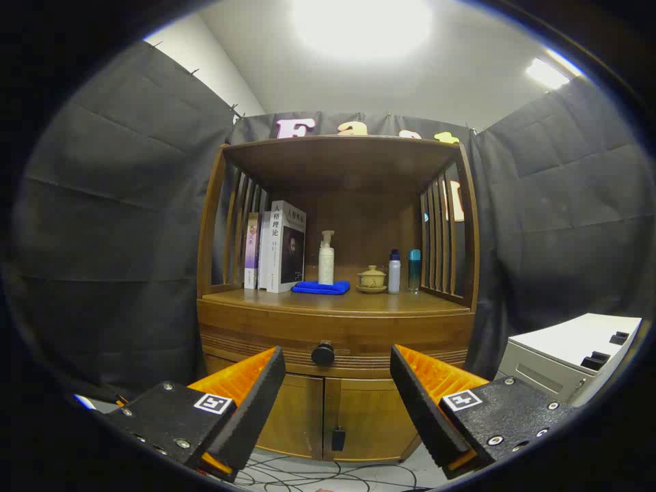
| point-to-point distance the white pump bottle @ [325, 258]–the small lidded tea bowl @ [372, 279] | 6in |
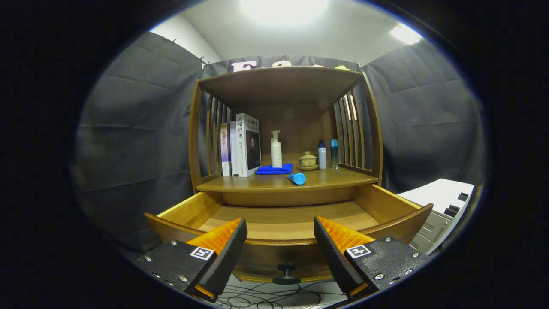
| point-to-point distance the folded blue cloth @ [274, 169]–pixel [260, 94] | 14in |
